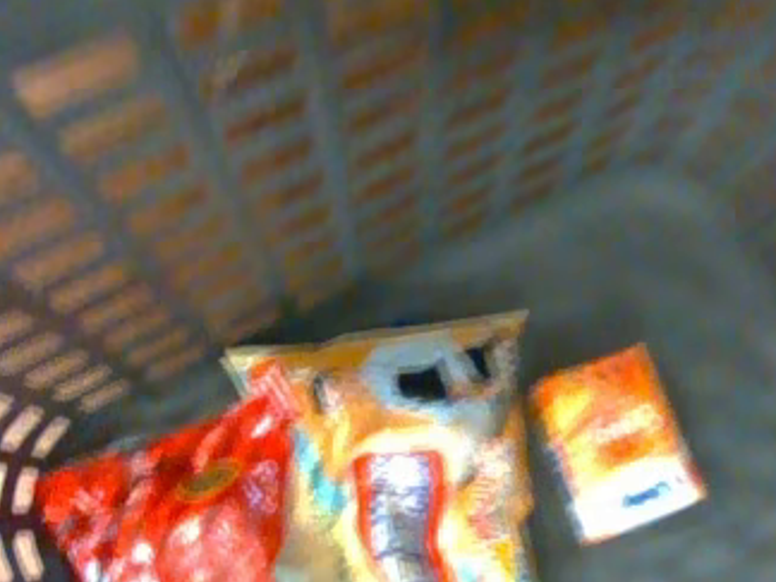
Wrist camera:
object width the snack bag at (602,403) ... 55 mm
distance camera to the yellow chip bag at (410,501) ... 318 mm
